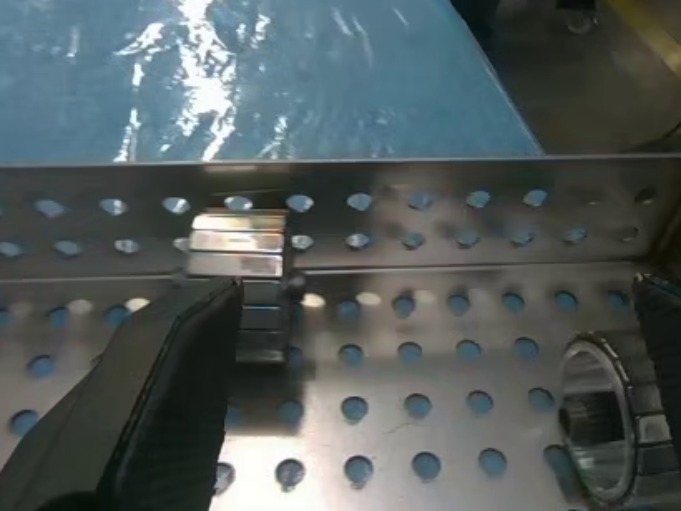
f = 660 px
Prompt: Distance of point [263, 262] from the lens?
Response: about 5.9 in

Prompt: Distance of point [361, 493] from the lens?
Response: about 5.3 in

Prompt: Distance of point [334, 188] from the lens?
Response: about 6.1 in

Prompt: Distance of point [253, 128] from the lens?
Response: about 8.3 in

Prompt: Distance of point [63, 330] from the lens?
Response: about 6.3 in

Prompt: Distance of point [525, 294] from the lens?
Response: about 6.6 in

